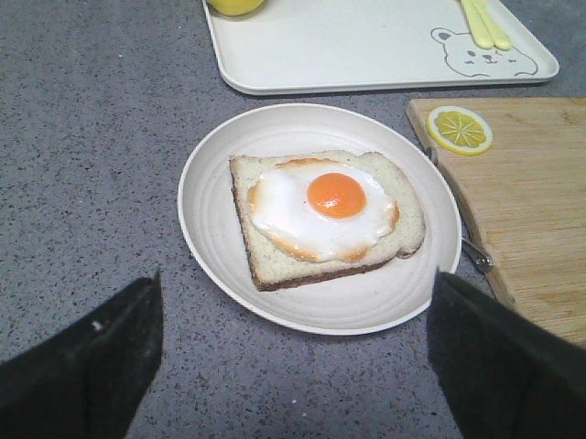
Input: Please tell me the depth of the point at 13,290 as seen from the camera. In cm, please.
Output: ~26.8 cm
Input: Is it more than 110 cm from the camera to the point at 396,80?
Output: no
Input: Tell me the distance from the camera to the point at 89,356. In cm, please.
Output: ~7.4 cm
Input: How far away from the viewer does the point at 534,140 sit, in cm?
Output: ~42.0 cm
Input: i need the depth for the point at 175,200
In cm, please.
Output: ~32.6 cm
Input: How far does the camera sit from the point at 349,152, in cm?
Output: ~36.6 cm
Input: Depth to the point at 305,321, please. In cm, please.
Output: ~27.0 cm
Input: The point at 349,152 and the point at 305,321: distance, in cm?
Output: ~15.2 cm
